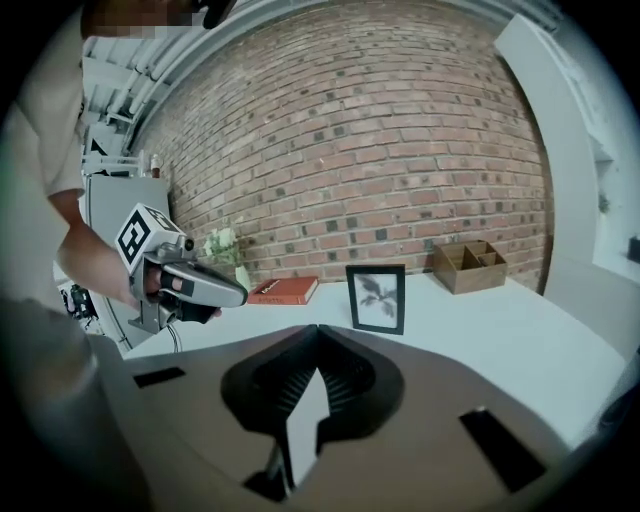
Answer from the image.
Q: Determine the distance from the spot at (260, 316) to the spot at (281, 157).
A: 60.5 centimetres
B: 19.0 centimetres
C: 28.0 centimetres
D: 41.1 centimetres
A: A
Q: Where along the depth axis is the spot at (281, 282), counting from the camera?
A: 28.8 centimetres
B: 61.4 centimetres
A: B
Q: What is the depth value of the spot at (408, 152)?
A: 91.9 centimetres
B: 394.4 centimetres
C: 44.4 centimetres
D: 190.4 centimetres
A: C
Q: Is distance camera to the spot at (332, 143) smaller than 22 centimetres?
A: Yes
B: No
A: B
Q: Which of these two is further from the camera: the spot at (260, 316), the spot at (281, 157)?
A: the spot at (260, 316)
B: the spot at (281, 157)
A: B
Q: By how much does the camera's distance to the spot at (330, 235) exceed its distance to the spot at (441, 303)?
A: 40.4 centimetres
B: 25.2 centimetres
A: B
